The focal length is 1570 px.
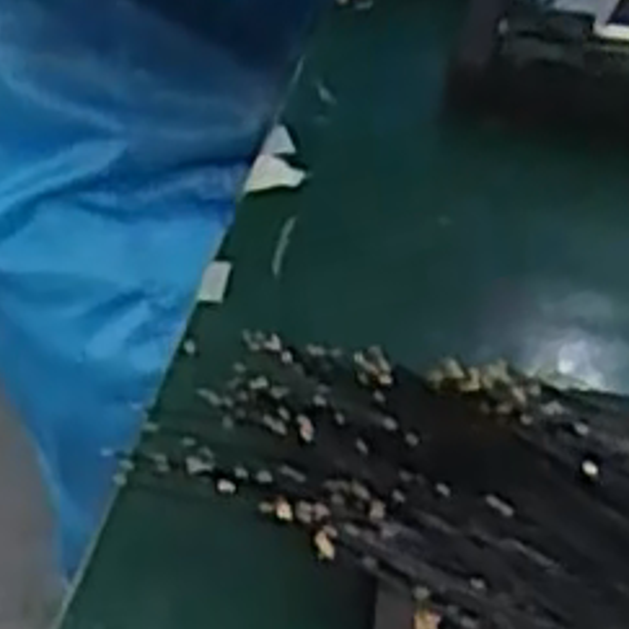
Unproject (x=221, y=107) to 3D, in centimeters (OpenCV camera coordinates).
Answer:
(-5.0, -11.2, 85.1)

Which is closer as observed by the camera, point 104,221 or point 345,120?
point 345,120

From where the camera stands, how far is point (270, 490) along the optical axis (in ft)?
1.230

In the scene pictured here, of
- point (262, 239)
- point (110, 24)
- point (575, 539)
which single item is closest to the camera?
point (575, 539)

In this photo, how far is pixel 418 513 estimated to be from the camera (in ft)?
1.227

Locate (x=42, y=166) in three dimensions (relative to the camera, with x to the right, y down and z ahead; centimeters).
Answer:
(-14.1, -7.6, 81.9)

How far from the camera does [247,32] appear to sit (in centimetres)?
79.9

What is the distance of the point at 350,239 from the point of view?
52.6 centimetres

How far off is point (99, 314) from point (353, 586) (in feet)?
1.616

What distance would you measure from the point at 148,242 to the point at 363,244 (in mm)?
345

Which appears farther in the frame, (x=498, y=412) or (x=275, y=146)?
(x=275, y=146)

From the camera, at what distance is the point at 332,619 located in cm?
36.0

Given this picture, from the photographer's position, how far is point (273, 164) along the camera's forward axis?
1.778 ft

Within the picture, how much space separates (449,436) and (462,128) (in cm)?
19.6

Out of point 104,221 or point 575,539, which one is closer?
point 575,539

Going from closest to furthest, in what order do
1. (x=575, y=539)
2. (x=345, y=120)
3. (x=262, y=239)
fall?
(x=575, y=539), (x=262, y=239), (x=345, y=120)

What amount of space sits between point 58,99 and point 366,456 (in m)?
0.505

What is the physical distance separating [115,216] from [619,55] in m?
0.350

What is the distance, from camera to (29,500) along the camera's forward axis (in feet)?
4.534

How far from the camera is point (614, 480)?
0.395 m

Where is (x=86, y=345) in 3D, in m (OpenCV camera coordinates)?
(-0.121, 0.017, 0.841)

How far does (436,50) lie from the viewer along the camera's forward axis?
1.957ft

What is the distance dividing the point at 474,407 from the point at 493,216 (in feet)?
0.458
